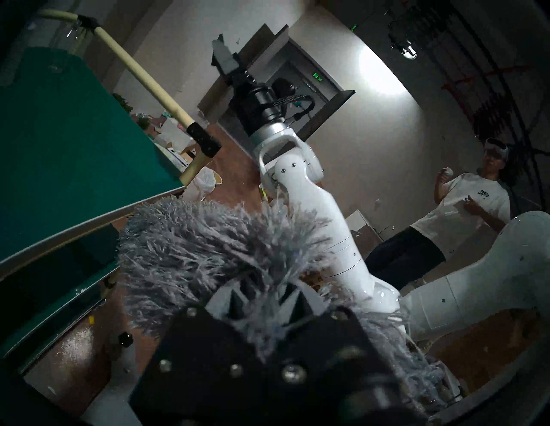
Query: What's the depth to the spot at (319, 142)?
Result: 12.2 ft
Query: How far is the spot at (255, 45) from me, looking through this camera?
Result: 10.2 ft
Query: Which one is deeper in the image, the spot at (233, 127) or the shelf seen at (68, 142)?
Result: the spot at (233, 127)
